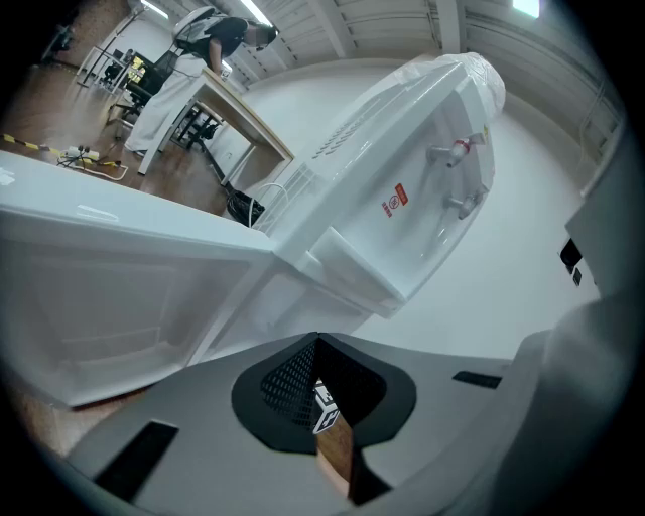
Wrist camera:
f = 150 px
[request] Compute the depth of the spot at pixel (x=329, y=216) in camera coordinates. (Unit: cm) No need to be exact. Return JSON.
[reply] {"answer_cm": 15}
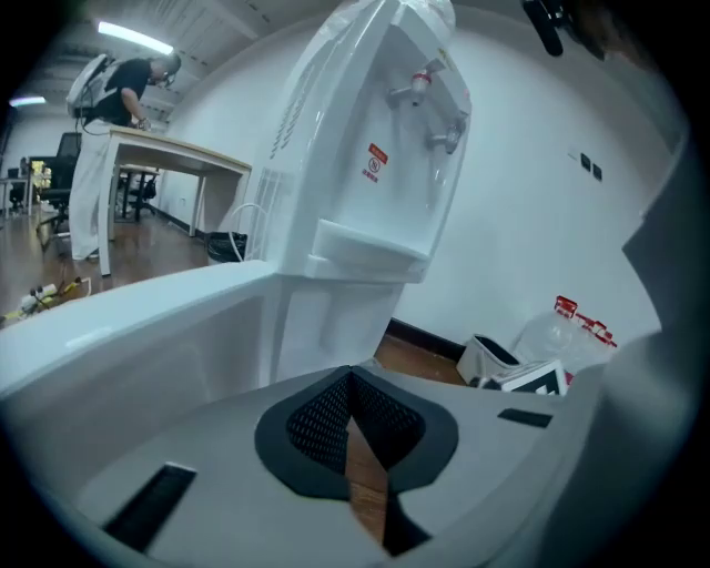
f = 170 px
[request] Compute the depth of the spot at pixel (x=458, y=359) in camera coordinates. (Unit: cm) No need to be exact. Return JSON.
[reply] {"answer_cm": 76}
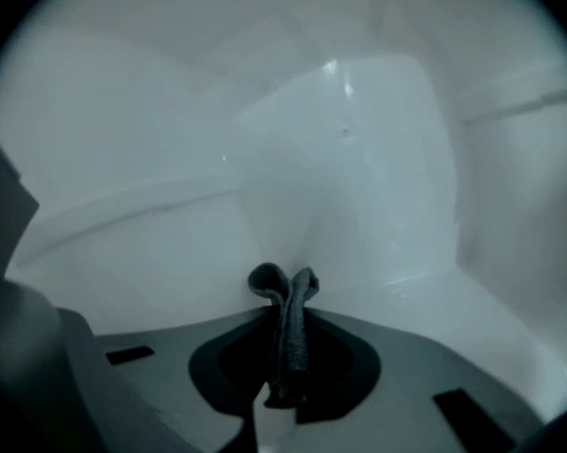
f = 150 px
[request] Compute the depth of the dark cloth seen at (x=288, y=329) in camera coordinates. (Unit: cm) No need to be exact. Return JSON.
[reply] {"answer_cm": 8}
